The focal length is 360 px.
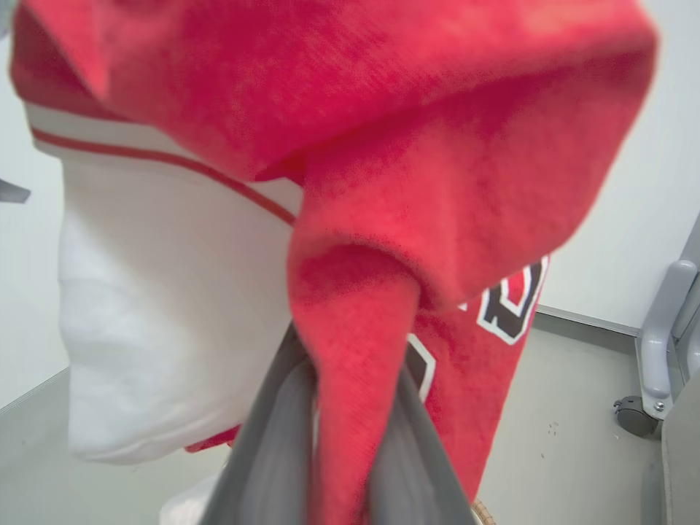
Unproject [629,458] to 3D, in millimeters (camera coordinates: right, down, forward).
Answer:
(436, 306, 571)

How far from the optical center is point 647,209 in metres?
0.622

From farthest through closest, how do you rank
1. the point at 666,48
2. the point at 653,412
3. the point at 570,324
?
the point at 570,324
the point at 653,412
the point at 666,48

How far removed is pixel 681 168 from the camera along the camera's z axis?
57.6cm

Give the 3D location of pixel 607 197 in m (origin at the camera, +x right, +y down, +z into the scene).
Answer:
(0.444, -0.111, 0.640)

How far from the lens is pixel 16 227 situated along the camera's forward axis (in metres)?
0.540

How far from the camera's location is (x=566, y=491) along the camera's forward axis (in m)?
0.533

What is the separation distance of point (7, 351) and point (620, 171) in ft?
3.623

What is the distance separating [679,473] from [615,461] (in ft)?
0.596

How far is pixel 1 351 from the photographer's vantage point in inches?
22.51

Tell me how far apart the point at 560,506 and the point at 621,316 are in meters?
0.390

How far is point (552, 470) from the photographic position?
0.562 meters

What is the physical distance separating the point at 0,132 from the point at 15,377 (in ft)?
1.439

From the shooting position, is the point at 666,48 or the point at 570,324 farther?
the point at 570,324

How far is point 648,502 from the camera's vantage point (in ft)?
1.685

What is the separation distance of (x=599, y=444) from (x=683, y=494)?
0.724ft

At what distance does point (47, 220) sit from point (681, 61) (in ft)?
3.379

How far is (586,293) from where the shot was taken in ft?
2.406

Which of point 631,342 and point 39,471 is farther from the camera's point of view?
point 631,342

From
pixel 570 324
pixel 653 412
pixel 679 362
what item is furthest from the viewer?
pixel 570 324

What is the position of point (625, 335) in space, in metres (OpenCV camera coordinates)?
(0.560, 0.148, 0.755)

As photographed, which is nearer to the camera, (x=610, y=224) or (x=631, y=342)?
(x=610, y=224)

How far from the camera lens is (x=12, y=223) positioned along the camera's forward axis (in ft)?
1.753
